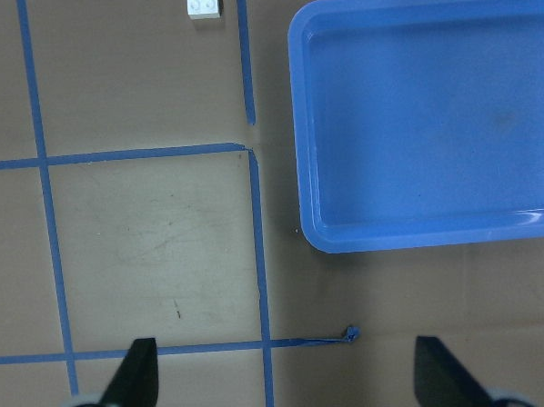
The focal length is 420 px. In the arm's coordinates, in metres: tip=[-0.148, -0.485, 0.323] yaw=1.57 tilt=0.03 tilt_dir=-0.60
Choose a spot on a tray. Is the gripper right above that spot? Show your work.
Tray: at (417, 117)
Where the gripper would land: (270, 202)
Offset right in the picture ~ 0.164 m
Offset up in the picture ~ 0.097 m
Picture right, in the arm's axes = (cos(yaw), sin(yaw)) = (cos(1.57), sin(1.57)) = (0.001, 1.000)
Picture up, in the arm's axes = (-sin(yaw), cos(yaw)) = (-1.000, 0.001)
Move = offset right * picture right + offset up * picture up = 0.164 * (0.001, 1.000) + 0.097 * (-1.000, 0.001) = (-0.097, 0.164) m
Goal = tip + move = (-0.148, -0.485) + (-0.097, 0.164) = (-0.245, -0.321) m
Distance to move = sqrt((-0.097)**2 + 0.164**2) = 0.191 m
Lined up (within 0.02 m)? 0.191 >= 0.02, so no
